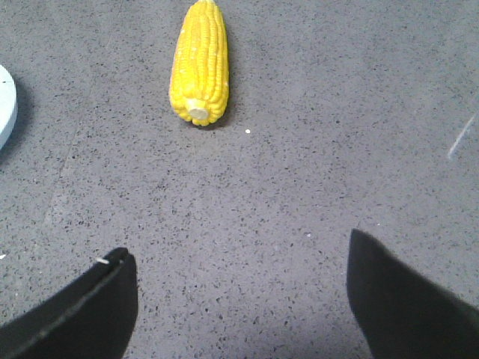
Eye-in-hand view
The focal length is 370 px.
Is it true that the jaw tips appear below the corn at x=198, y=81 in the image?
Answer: Yes.
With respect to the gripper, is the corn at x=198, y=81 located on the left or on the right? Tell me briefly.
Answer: The corn at x=198, y=81 is positioned to the gripper's left.
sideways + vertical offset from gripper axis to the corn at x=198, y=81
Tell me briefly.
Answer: Move 0.037 m to the left and 0.033 m up.
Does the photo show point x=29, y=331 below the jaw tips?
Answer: Yes.
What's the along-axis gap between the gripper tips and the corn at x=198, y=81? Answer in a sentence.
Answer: Along where the gripper points, the separation between its tips and the corn at x=198, y=81 is 0.215 m.
